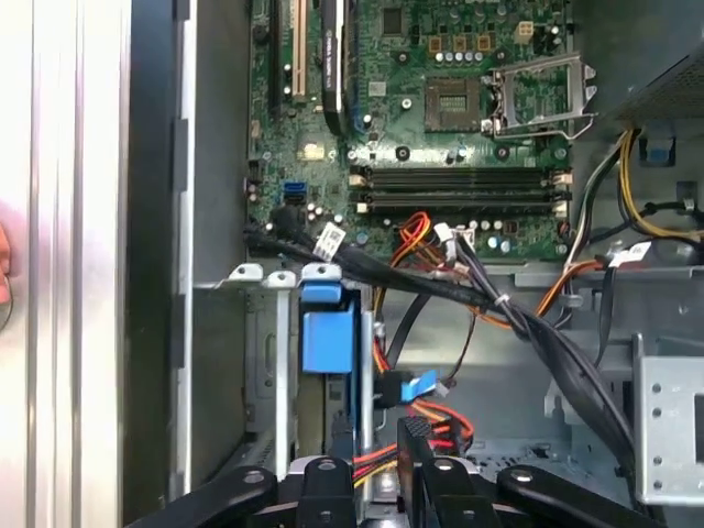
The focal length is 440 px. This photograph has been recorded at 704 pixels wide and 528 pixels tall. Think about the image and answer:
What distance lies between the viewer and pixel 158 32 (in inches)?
7.26

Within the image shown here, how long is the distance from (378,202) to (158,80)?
0.174 m

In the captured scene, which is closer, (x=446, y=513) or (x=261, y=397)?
(x=446, y=513)

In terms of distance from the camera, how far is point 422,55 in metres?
0.335

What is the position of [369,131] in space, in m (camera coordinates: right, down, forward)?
(0.015, -0.106, 0.336)

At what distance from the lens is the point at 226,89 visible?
0.959ft

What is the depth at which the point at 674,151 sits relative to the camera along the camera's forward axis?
1.077 ft

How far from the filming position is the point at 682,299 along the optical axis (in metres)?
0.203

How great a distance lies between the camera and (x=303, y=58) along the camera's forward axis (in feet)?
1.074

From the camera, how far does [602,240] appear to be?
32.9 cm

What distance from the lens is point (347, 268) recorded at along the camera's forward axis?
0.874 feet

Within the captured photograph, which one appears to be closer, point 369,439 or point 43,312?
point 369,439

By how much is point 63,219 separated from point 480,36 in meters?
0.370

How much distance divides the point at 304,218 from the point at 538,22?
0.232 m

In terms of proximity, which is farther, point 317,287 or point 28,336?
point 28,336

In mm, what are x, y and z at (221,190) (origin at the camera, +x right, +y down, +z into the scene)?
(-83, -50, 282)

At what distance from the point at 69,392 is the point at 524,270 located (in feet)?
1.267

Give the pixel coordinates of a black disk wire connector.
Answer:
[391, 387]
